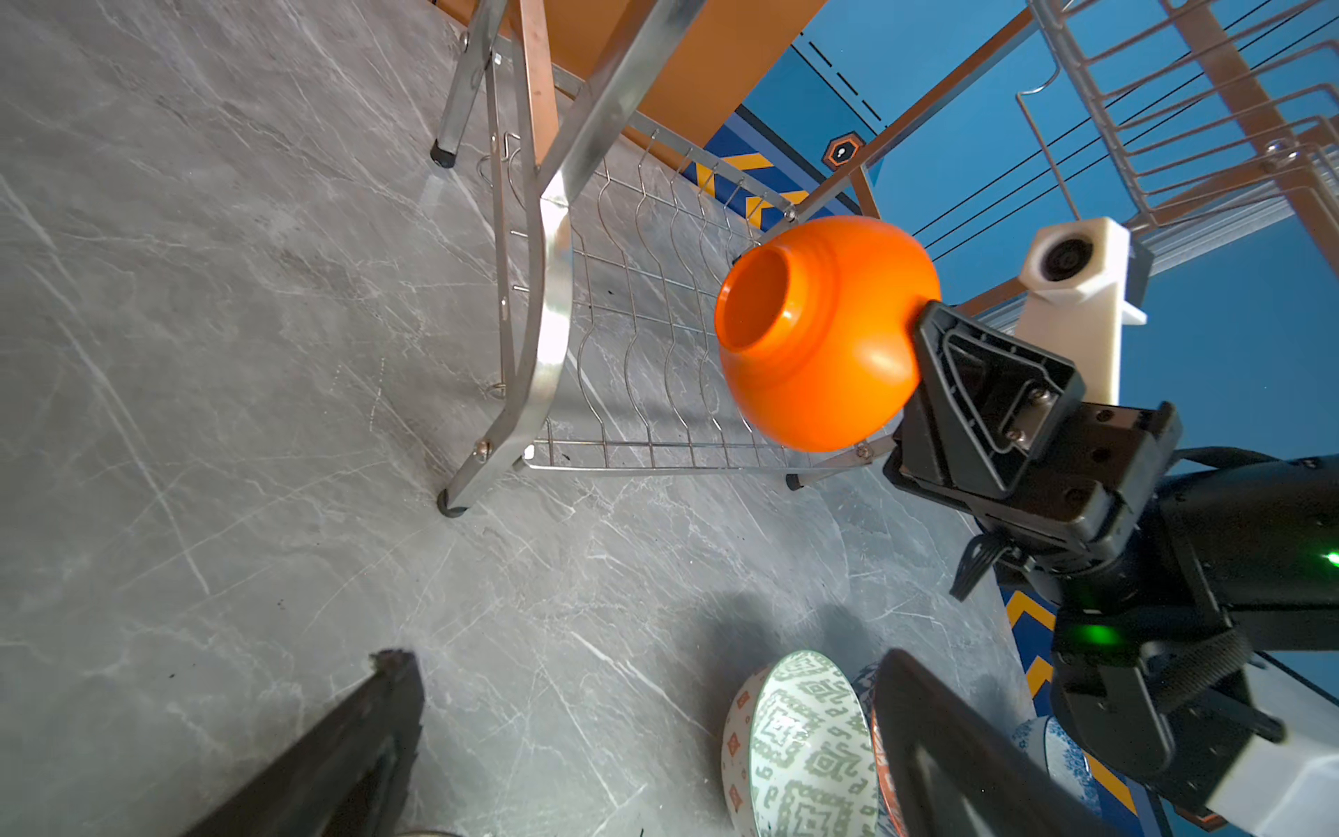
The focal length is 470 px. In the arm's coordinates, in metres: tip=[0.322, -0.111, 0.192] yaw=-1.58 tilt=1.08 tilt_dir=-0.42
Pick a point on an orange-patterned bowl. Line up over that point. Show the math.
Orange-patterned bowl: at (825, 294)
Going straight down, the gripper lands at: (417, 679)
Error right in the image ≈ 0.086 m
Error up in the image ≈ 0.130 m
Image right, in the arm's axes = (cos(yaw), sin(yaw)) = (cos(-1.58), sin(-1.58)) = (-0.009, -1.000)
Image up, in the arm's axes = (-sin(yaw), cos(yaw)) = (1.000, -0.009)
Move = error right * image right + error up * image up = 0.086 * (-0.009, -1.000) + 0.130 * (1.000, -0.009) = (0.129, -0.087) m
New position = tip + move = (0.322, -0.111) + (0.129, -0.087) = (0.451, -0.198) m
Length of the move = sqrt(0.129^2 + (-0.087)^2) = 0.156 m
Lined up to begin with (within 0.02 m)? 0.156 >= 0.02, so no
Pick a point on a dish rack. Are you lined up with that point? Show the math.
Dish rack: at (630, 236)
Going straight down, the gripper lands at: (417, 679)
Error right in the image ≈ 0.110 m
Error up in the image ≈ 0.329 m
Image right, in the arm's axes = (cos(yaw), sin(yaw)) = (cos(-1.58), sin(-1.58)) = (-0.009, -1.000)
Image up, in the arm's axes = (-sin(yaw), cos(yaw)) = (1.000, -0.009)
Move = error right * image right + error up * image up = 0.110 * (-0.009, -1.000) + 0.329 * (1.000, -0.009) = (0.328, -0.113) m
New position = tip + move = (0.322, -0.111) + (0.328, -0.113) = (0.650, -0.224) m
Length of the move = sqrt(0.328^2 + (-0.113)^2) = 0.347 m
Lined up (within 0.02 m)? 0.347 >= 0.02, so no
